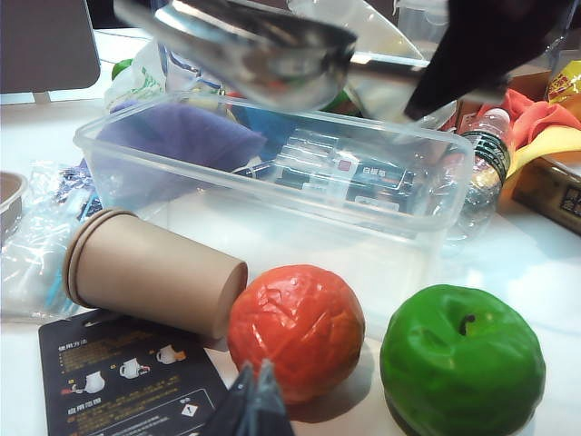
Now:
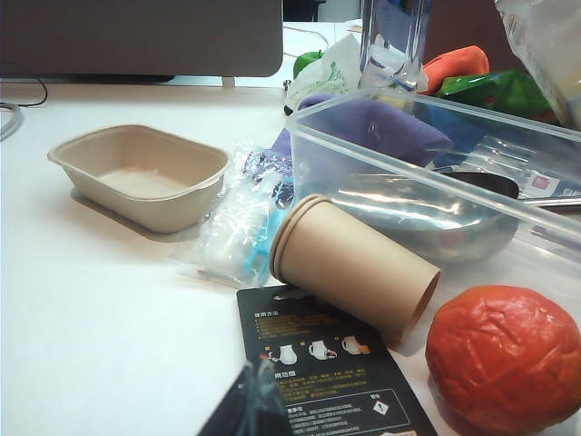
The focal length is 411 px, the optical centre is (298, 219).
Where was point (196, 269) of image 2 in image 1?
out of view
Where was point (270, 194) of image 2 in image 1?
[75, 214]
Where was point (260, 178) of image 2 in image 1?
[63, 198]
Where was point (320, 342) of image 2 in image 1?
[133, 361]
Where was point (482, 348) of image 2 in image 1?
[264, 328]
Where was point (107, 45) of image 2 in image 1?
out of view
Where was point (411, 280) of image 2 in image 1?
[209, 277]
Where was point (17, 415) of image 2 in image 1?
out of view
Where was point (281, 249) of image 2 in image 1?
[73, 272]
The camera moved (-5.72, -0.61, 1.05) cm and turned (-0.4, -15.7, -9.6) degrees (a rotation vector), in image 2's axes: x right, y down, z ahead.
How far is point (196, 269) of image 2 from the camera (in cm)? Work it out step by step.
In image 1: out of view, so can't triangulate
Depth ≈ 33.5 cm
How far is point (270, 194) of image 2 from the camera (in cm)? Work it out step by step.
In image 1: (75, 214)
Lens distortion: small
With the camera's turn undone = (75, 214) rotated by (0.4, 15.7, 9.6) degrees = (208, 187)
Disparity in x = 208 - 270 = -62 px
Pixels from centre = 208 - 298 = -90 px
Depth = (focal length × move right - pixels from centre × move ahead) / disparity = (411 × (-5.72) - (-90) × 1.05) / (-62) = (-2350.92 - (-94.5)) / (-62) = -2256.42 / (-62) = 36.4 cm
